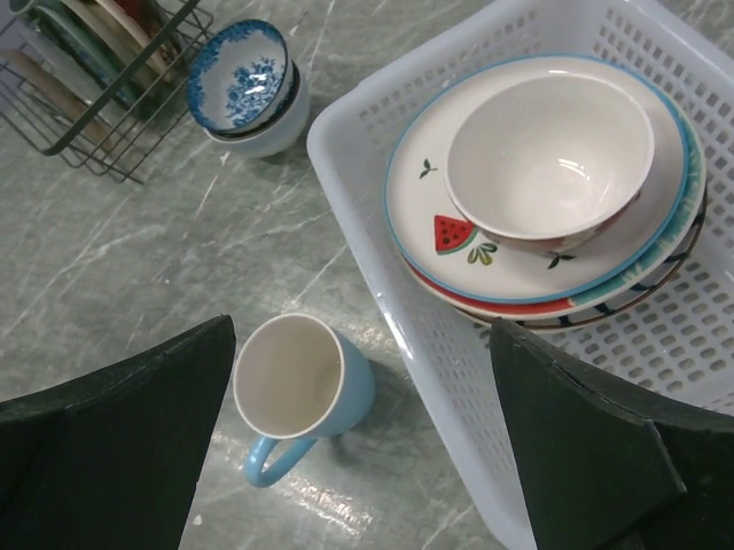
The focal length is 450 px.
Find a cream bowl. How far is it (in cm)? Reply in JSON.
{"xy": [548, 160], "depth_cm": 28.7}
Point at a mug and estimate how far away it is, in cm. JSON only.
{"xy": [304, 380], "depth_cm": 37.3}
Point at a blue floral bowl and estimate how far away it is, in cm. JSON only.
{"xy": [241, 77], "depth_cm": 48.7}
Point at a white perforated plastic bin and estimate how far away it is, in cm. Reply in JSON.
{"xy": [671, 344], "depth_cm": 31.9}
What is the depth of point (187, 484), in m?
0.114
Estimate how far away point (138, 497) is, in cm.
9.1
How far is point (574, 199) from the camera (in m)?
0.272
